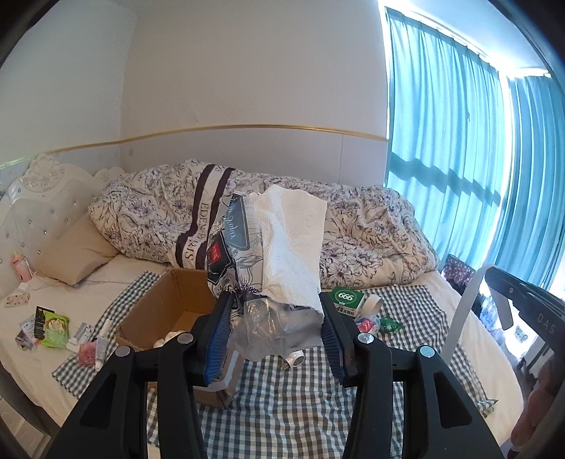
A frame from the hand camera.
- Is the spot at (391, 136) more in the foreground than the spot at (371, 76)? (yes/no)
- No.
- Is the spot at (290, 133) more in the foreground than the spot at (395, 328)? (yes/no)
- No.
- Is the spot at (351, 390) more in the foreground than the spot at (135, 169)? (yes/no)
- Yes.
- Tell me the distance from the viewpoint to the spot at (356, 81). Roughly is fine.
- 107 cm.
